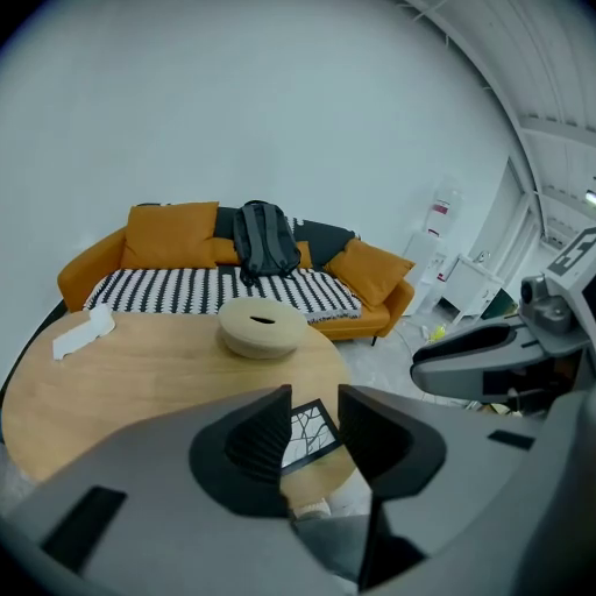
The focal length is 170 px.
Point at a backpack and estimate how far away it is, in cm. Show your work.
Position in the image: (264, 238)
Endpoints: (235, 248), (290, 231)
Size in pixels = √((290 − 235)² + (248 − 231)²) = 58 px
True size ≈ 32.5 cm
Distance from the camera = focal length × true size ÷ size in pixels = 170 × 32.5 ÷ 58 = 95.3 cm
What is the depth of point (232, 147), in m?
0.751
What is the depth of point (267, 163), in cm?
87.0
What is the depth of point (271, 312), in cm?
44.5
